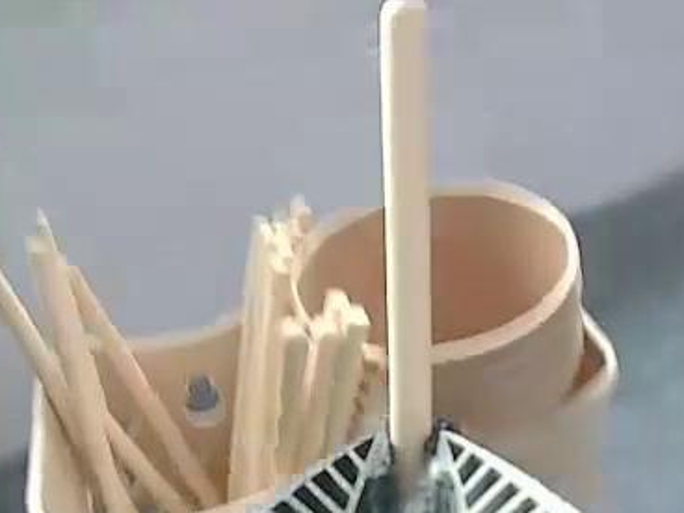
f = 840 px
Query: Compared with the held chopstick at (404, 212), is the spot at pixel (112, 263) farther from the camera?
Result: yes
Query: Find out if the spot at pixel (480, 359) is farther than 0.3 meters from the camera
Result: no
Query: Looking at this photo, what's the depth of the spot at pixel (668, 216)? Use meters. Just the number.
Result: 0.603
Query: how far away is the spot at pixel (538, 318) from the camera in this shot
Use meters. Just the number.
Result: 0.196
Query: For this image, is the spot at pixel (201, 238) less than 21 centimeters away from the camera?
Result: no
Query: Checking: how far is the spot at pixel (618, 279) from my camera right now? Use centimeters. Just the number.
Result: 53.9
